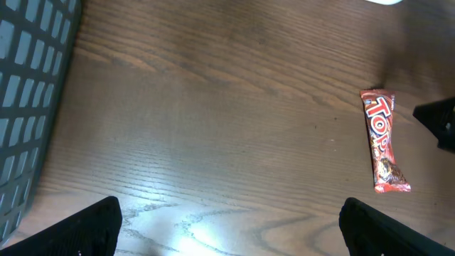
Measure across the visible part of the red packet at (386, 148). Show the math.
True size ≈ 18.0 cm
Opposite edges: (377, 90), (393, 190)
Size in pixels = √((393 − 377)² + (190 − 90)²) = 101 px
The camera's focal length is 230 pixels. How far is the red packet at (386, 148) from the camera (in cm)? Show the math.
Distance from the camera = focal length × true size / size in pixels = 230 × 18.0 / 101 = 41.0 cm
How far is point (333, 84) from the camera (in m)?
0.376
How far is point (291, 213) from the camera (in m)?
0.374
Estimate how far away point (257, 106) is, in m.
0.353
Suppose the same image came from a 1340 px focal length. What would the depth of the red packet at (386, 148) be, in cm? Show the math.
Distance from the camera = focal length × true size / size in pixels = 1340 × 18.0 / 101 = 238.8 cm
